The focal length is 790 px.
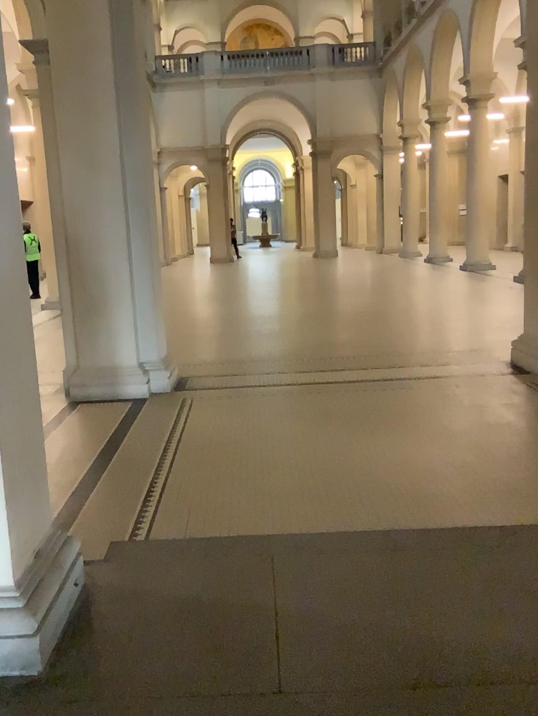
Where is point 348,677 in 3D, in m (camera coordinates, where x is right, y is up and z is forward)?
(0.26, -1.06, 2.62)

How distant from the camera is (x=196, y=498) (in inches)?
173

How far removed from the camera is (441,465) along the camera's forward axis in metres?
4.64

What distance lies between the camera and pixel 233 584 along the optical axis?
10.9ft

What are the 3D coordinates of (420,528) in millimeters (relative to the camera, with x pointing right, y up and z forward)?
(732, -831, 3880)

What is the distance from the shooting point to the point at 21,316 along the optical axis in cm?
291

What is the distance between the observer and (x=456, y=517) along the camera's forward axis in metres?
4.01

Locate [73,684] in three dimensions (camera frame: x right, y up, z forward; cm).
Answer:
(-66, -110, 263)

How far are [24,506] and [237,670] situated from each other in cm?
98

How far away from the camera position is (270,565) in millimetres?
3501

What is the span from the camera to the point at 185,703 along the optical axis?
2500mm

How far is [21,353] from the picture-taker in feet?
9.58

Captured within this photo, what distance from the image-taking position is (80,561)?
3520 millimetres
